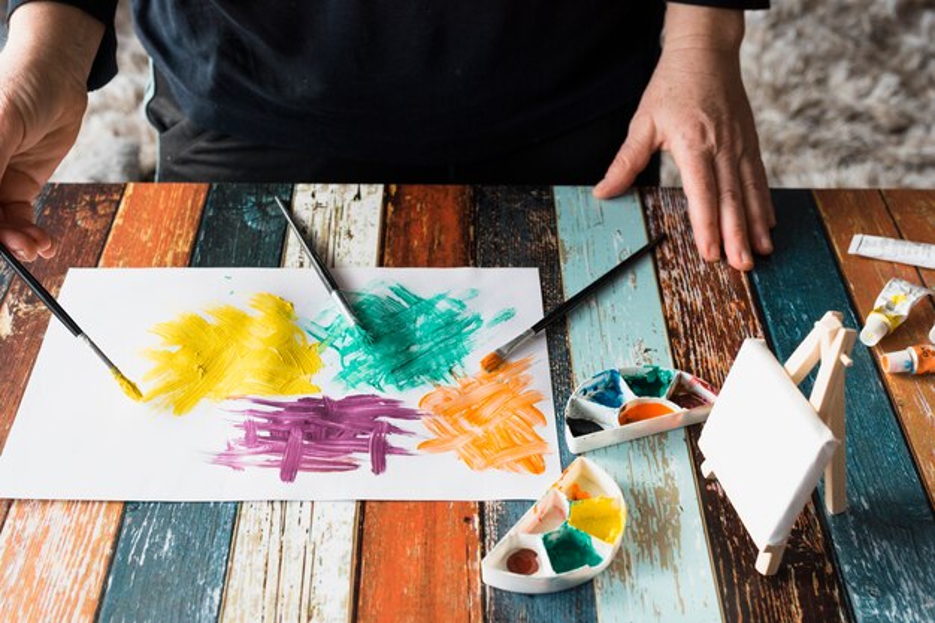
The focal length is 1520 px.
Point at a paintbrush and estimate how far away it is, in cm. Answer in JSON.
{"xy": [565, 308], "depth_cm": 99.9}
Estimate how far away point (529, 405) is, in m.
0.939
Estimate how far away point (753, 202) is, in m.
1.088
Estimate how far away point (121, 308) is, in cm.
100.2
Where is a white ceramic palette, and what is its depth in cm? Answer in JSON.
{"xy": [634, 405], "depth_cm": 92.8}
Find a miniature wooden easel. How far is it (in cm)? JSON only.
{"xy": [825, 453], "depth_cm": 79.6}
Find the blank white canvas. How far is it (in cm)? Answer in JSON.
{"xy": [765, 444], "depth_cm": 83.4}
